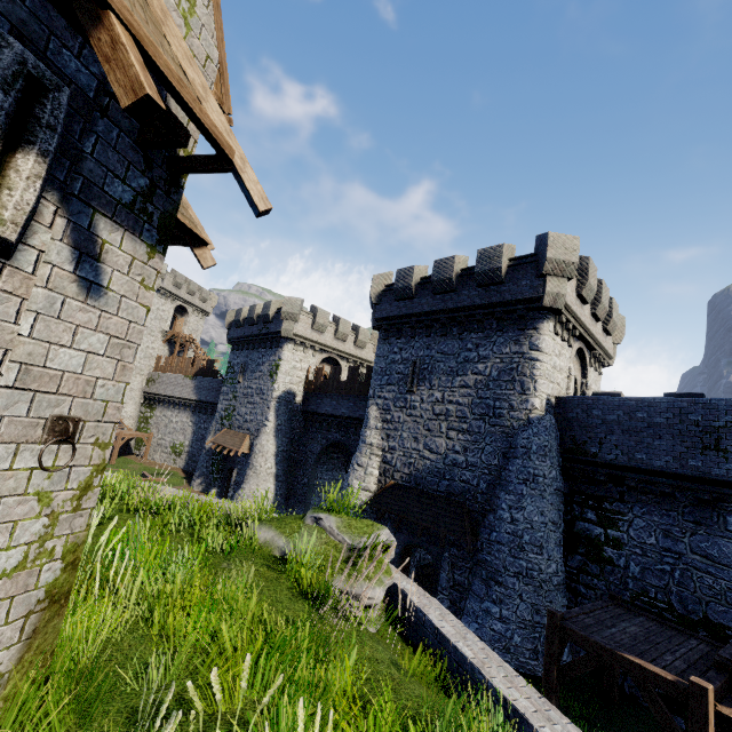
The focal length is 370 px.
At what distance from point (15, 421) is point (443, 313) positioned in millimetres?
17904

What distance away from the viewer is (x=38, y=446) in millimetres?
2742

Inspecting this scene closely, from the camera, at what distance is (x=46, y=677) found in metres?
3.00

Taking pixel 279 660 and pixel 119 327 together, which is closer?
pixel 119 327

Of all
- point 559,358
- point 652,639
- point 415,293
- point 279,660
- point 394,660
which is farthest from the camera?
point 415,293

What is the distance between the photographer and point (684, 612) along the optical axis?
11.7 m

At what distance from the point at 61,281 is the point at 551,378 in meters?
16.7

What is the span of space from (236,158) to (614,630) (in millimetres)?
13588

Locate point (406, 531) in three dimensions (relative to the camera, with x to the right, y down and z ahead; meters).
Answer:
(1.98, 8.06, 17.84)

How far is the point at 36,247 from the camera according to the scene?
262 cm

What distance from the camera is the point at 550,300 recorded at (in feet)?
50.2

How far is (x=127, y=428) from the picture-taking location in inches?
1617

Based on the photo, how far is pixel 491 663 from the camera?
479 centimetres

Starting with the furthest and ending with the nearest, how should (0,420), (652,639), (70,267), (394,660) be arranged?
(652,639) → (394,660) → (70,267) → (0,420)

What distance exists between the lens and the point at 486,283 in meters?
17.2

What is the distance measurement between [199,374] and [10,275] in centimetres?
4239

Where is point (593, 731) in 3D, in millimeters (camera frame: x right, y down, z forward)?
(6310, 10156, 10172)

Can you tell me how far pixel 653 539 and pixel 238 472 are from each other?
1049 inches

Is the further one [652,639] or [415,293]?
[415,293]

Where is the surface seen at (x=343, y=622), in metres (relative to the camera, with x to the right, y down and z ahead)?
(-0.31, 3.54, 5.04)

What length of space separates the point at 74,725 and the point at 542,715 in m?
4.45

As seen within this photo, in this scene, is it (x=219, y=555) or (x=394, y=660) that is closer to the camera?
(x=394, y=660)

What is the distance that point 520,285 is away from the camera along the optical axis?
16.3m
